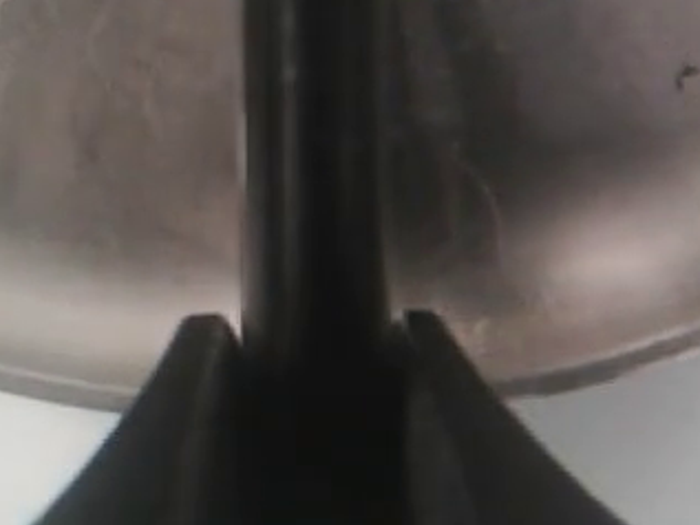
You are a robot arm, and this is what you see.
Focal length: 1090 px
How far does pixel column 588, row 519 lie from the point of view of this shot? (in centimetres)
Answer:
~9.2 cm
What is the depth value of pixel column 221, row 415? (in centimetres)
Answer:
~10.8 cm
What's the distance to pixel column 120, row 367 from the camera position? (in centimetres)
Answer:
~14.0 cm
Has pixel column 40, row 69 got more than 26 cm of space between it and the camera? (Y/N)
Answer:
N
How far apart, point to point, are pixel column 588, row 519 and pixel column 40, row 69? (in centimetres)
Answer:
~8.5 cm
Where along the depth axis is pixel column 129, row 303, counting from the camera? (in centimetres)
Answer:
~14.1 cm
